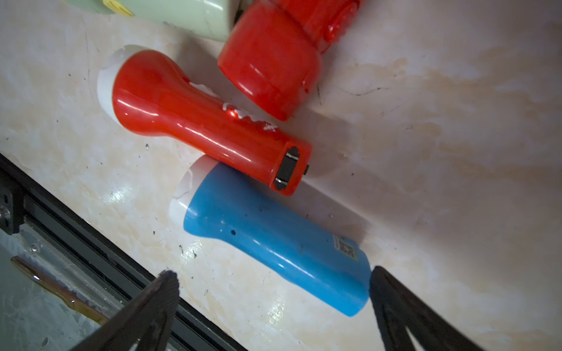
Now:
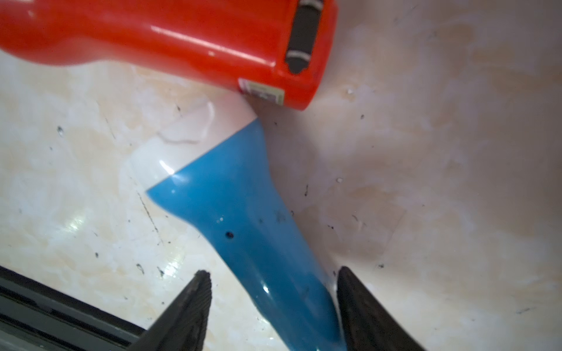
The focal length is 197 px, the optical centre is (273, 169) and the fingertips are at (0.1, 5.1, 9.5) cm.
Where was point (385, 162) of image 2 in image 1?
[367, 211]
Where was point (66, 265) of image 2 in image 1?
[132, 235]
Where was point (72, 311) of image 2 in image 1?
[130, 268]
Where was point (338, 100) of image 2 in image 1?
[336, 159]
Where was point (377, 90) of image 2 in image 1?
[365, 158]
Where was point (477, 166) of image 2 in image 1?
[441, 227]
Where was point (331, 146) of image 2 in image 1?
[327, 190]
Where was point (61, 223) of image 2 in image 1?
[136, 206]
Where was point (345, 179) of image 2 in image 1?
[335, 216]
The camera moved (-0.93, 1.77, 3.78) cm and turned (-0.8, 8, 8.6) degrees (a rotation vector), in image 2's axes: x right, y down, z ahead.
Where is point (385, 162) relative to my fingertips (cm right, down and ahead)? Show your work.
In image 1: (367, 211)
Lens distortion: small
Corrected for the turn = (367, 211) rotated by (0.8, -8, -8.6) degrees = (340, 194)
Parallax in x = 340 - 385 = -45 px
Pixels from centre = 340 - 273 = 67 px
Depth = (focal length · move right - pixels from centre · move ahead) / parallax = (197 · (-0.93) - 67 · 3.78) / (-45) = (-183.21 - 253.26) / (-45) = -436.47 / (-45) = 9.7 cm
Right of the camera = (x - centre x) · depth / focal length = (385 - 273) · 9.7 / 197 = 5.5 cm
Down from the camera = (y - centre y) · depth / focal length = (162 - 169) · 9.7 / 197 = -0.3 cm
Offset = (right, down, depth) - fingertips = (5.5, -0.3, 9.7) - (0.1, 5.1, 9.5) = (5.4, -5.4, 0.2) cm
Would the fingertips close on that exact spot? no
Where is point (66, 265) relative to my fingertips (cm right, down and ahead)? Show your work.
In image 1: (132, 235)
Lens distortion: small
Corrected for the turn = (132, 235) rotated by (0.8, -8, -8.6) degrees = (100, 264)
Parallax in x = 100 - 66 = 34 px
Pixels from centre = 100 - 273 = -173 px
Depth = (focal length · move right - pixels from centre · move ahead) / parallax = (197 · (-0.93) - (-173) · 3.78) / 34 = (-183.21 - (-653.94)) / 34 = 470.73 / 34 = 13.8 cm
Right of the camera ≈ -14.5 cm
Down from the camera ≈ 6.4 cm
Offset = (right, down, depth) - fingertips = (-14.5, 6.4, 13.8) - (0.1, 5.1, 9.5) = (-14.6, 1.3, 4.3) cm
Would the fingertips close on that exact spot? no
